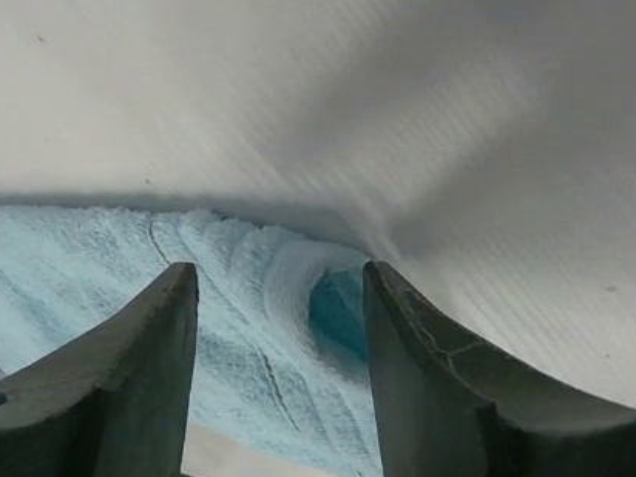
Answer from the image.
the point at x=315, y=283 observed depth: 16.8 centimetres.
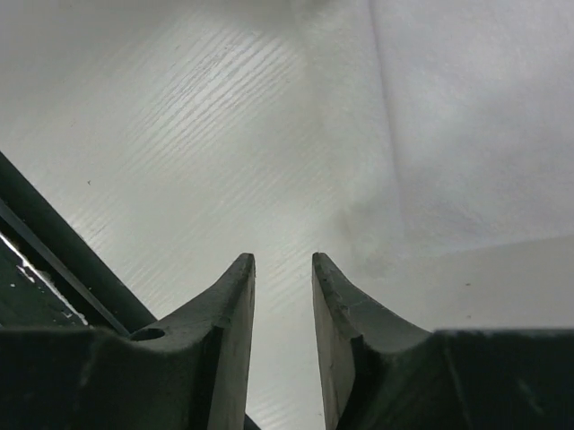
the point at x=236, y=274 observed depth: 11.7 centimetres.
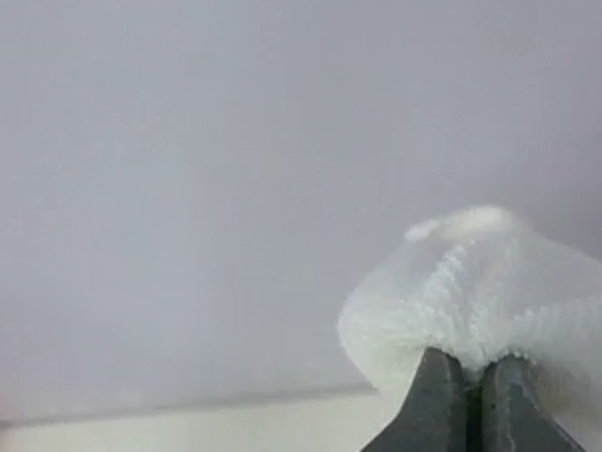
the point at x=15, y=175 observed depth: 47.7 centimetres.
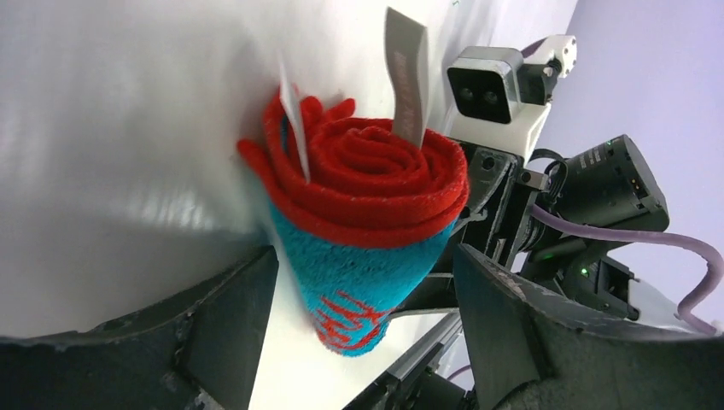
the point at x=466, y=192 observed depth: 12.5 centimetres.
